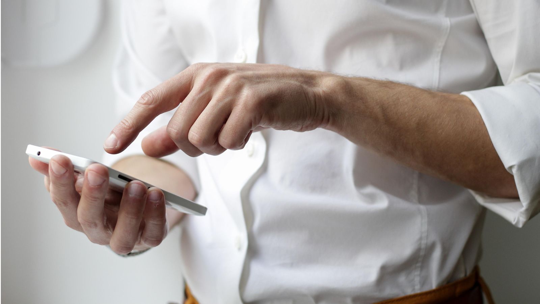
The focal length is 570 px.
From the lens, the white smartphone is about 398 mm away.
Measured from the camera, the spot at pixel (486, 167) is 456 mm away.
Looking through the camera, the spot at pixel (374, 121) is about 436 mm away.
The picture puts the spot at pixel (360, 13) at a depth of 489 mm.
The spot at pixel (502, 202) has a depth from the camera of 480 mm.
